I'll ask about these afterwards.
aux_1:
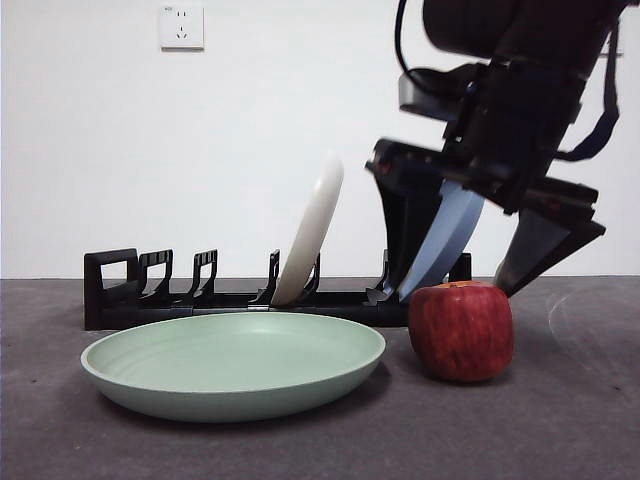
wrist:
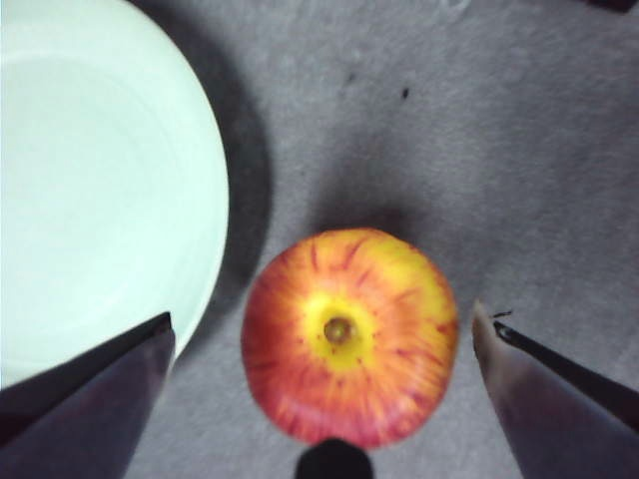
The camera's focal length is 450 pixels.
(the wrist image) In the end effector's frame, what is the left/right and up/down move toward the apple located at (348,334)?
Right by 7 millimeters / down by 3 millimeters.
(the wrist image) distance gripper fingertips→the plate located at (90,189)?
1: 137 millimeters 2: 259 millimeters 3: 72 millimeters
1: 137 millimeters
